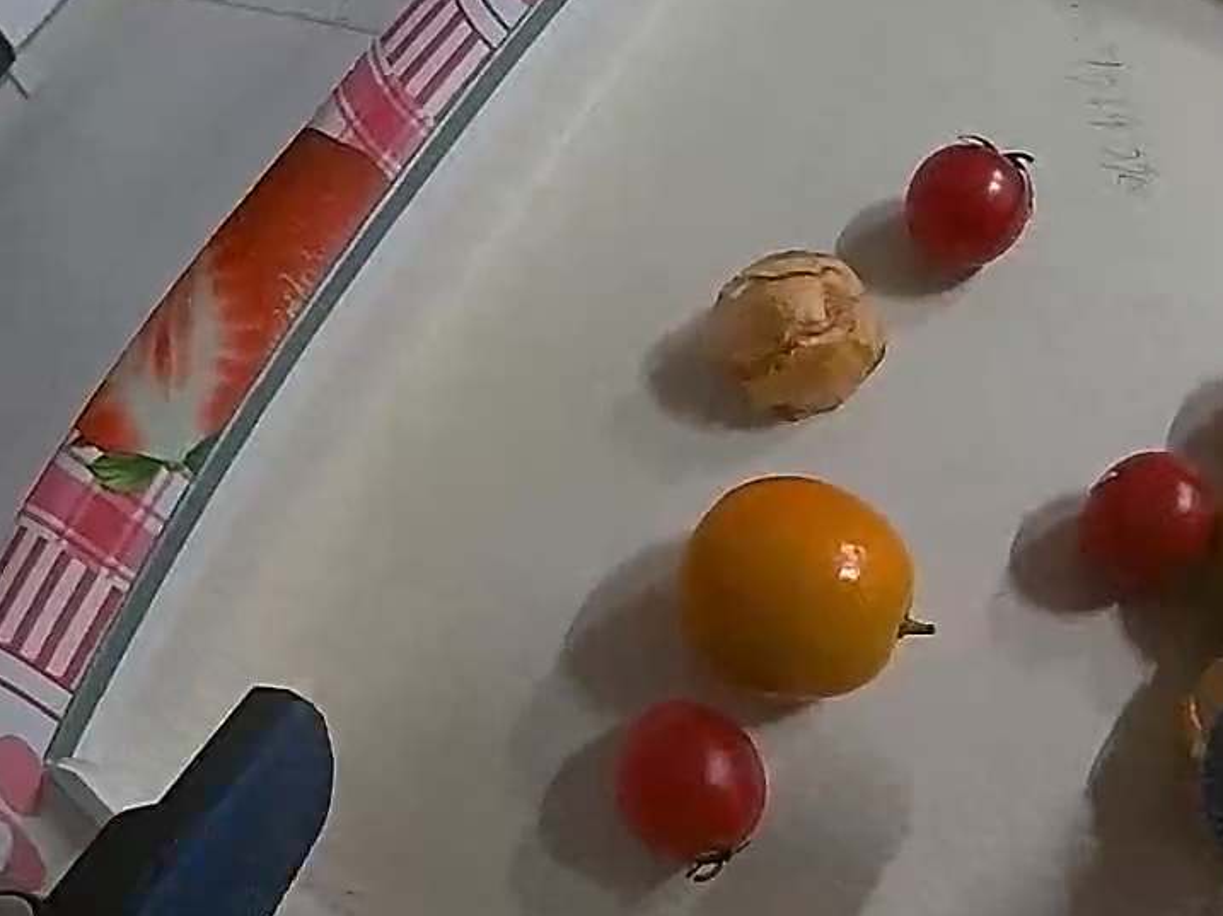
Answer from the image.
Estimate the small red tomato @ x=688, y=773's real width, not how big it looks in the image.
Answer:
2.3 centimetres.
